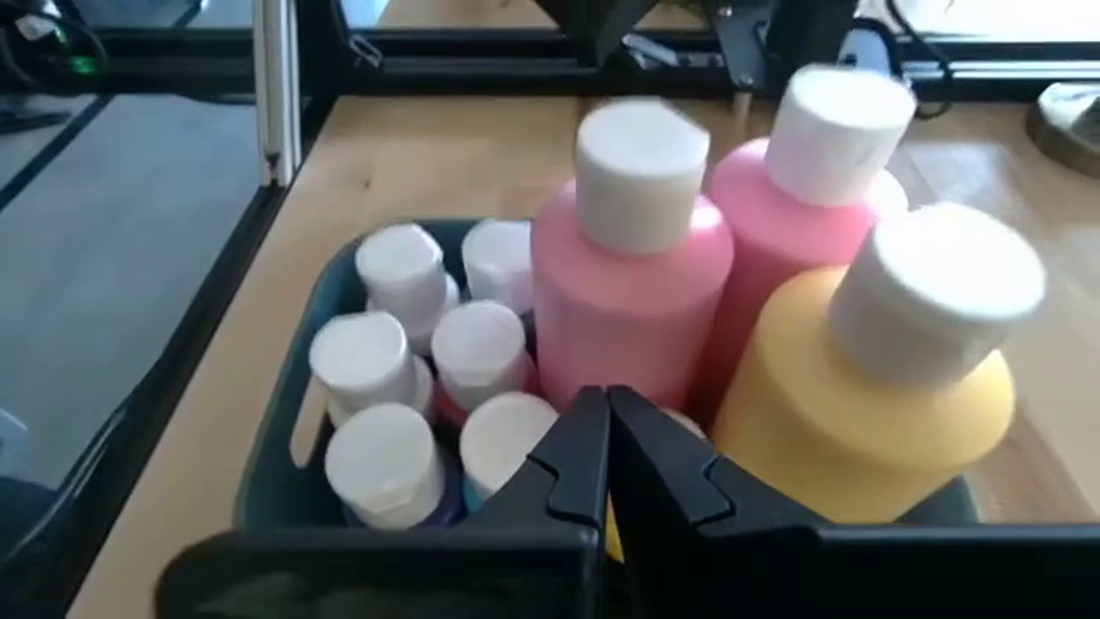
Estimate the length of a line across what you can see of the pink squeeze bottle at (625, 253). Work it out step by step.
Real size ≈ 4.7 cm
Opposite edges: (532, 256), (732, 250)
Size in pixels = √((732 − 532)² + (256 − 250)²) = 200 px
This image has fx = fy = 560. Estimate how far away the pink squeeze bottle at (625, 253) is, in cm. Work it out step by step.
Distance = focal length × real size / size in pixels = 560 × 4.7 / 200 = 13.2 cm
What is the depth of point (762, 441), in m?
0.124
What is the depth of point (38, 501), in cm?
22.2
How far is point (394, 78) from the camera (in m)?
0.419
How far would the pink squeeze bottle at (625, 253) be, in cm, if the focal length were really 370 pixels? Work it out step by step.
Distance = focal length × real size / size in pixels = 370 × 4.7 / 200 = 8.7 cm
